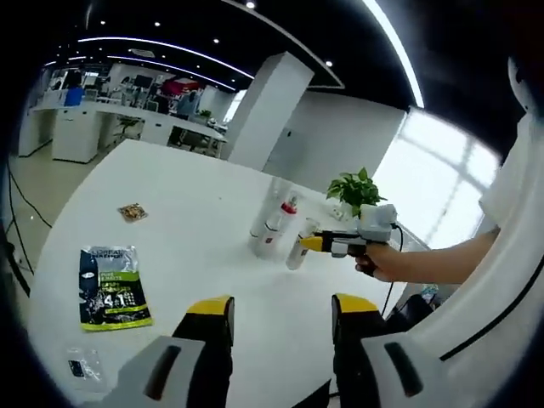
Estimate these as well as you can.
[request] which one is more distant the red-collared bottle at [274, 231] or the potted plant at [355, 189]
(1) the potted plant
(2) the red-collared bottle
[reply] 1
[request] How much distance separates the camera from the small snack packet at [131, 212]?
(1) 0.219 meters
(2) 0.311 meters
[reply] 2
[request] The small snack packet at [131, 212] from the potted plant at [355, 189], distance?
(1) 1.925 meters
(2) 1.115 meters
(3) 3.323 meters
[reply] 2
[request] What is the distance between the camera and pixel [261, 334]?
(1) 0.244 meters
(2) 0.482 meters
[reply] 1
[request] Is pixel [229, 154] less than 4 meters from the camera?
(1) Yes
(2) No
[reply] 1
